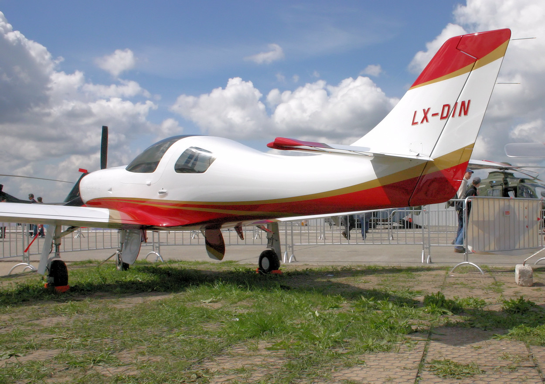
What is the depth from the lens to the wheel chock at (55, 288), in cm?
630.5
